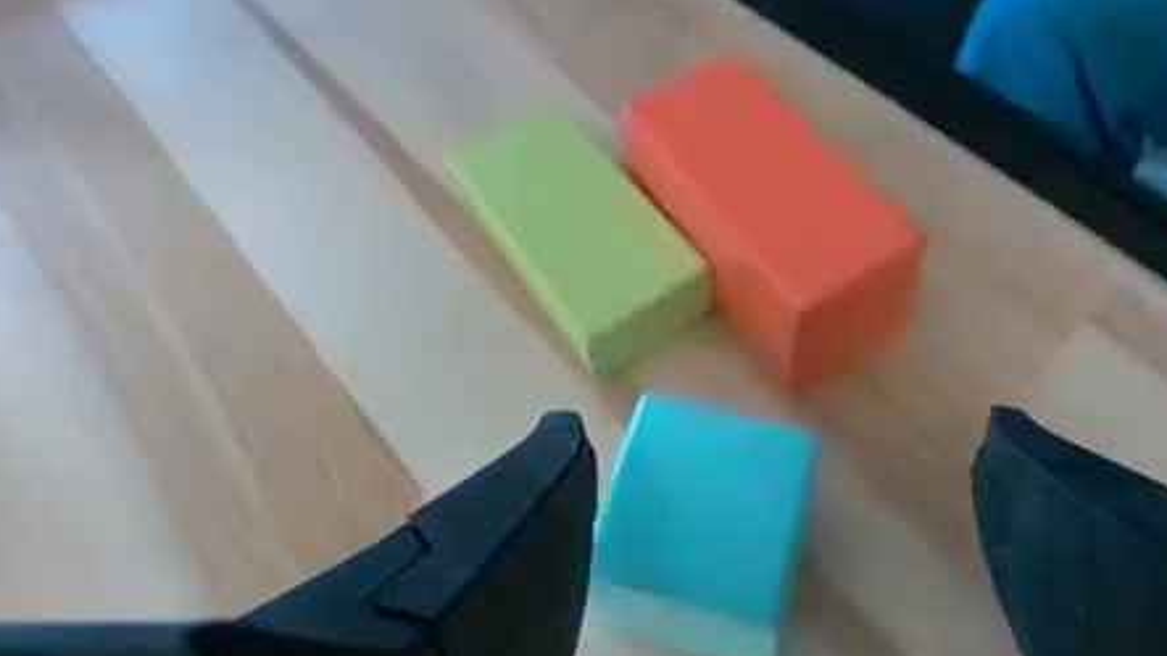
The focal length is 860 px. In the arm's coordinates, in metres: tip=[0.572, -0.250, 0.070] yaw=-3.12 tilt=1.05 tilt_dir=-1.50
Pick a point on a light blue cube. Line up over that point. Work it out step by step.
Light blue cube: at (702, 525)
Spot straight below the gripper: (783, 522)
Offset right in the image ≈ -0.011 m
Offset up in the image ≈ 0.000 m
Image right, in the arm's axes = (cos(yaw), sin(yaw)) = (cos(-3.12), sin(-3.12)) = (-1.000, -0.022)
Image up, in the arm's axes = (-sin(yaw), cos(yaw)) = (0.022, -1.000)
Move = offset right × image right + offset up × image up = -0.011 × (-1.000, -0.022) + 0.000 × (0.022, -1.000) = (0.011, 0.000) m
New position = tip + move = (0.572, -0.250) + (0.011, 0.000) = (0.583, -0.250) m
Length of the move = √(0.011² + 0.000²) = 0.011 m
Lined up to begin with (within 0.02 m)? 0.011 < 0.02, so yes
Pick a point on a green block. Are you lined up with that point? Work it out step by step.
Green block: at (575, 238)
Spot straight below the gripper: (783, 522)
Offset right in the image ≈ -0.038 m
Offset up in the image ≈ 0.067 m
Image right, in the arm's axes = (cos(yaw), sin(yaw)) = (cos(-3.12), sin(-3.12)) = (-1.000, -0.022)
Image up, in the arm's axes = (-sin(yaw), cos(yaw)) = (0.022, -1.000)
Move = offset right × image right + offset up × image up = -0.038 × (-1.000, -0.022) + 0.067 × (0.022, -1.000) = (0.039, -0.066) m
New position = tip + move = (0.572, -0.250) + (0.039, -0.066) = (0.611, -0.316) m
Length of the move = √(0.039² + (-0.066)²) = 0.077 m
Lined up (within 0.02 m)? 0.077 ≥ 0.02, so no
